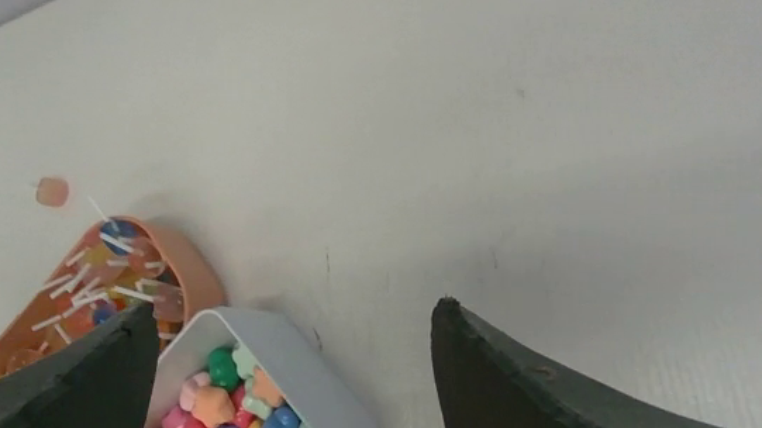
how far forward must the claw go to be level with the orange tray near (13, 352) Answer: The orange tray near (13, 352) is 11.3 centimeters ahead.
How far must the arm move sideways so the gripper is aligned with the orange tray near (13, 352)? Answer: It comes to 18.3 centimeters left.
